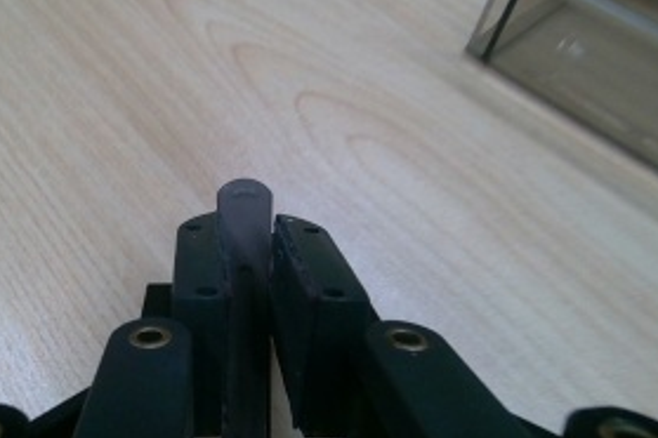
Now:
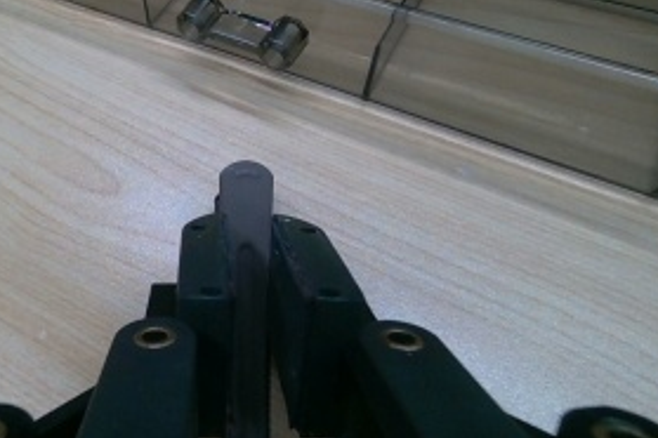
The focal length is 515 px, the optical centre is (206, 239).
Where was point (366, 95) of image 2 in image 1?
out of view
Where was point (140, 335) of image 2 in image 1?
on the gripper
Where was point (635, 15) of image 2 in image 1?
out of view
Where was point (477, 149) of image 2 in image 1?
out of view
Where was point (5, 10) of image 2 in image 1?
[515, 123]
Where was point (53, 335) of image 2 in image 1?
out of view
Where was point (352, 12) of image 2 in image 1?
out of view
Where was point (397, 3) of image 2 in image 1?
out of view
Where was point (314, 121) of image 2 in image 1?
out of view
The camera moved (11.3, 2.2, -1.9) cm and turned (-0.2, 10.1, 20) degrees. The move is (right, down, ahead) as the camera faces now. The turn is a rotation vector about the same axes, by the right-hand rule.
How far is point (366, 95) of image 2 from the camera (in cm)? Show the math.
In image 1: out of view, so can't triangulate
Depth ≈ 14.0 cm
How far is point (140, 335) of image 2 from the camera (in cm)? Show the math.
In image 1: it moves with the camera, so can't triangulate
Depth ≈ 7.1 cm
